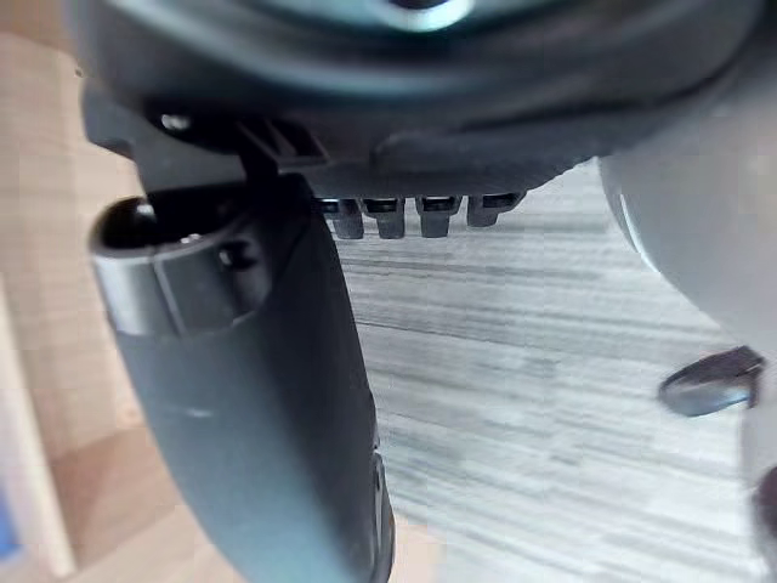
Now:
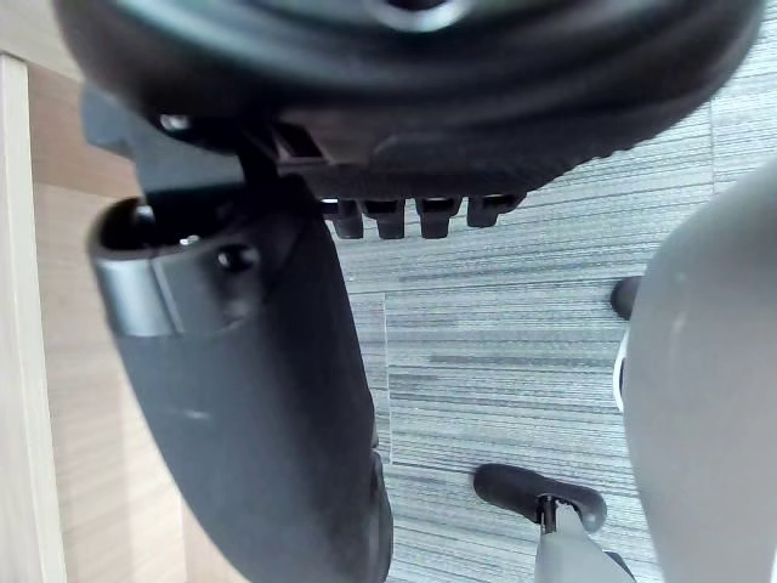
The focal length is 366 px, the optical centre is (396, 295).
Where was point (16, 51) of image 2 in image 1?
out of view
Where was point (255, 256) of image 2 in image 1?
on the gripper
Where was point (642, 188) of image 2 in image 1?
hidden
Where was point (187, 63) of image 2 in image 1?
on the gripper
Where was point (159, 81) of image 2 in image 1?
on the gripper
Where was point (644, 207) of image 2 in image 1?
hidden
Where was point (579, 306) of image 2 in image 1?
hidden
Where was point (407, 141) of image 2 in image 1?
on the gripper
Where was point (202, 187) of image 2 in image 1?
on the gripper
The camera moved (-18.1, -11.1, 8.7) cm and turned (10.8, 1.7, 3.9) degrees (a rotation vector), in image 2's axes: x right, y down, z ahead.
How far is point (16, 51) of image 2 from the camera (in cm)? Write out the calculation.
Same point in image 1: out of view, so can't triangulate
Depth ≈ 26.7 cm
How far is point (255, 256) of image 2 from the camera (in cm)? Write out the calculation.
Same point in image 1: it moves with the camera, so can't triangulate
Depth ≈ 5.1 cm
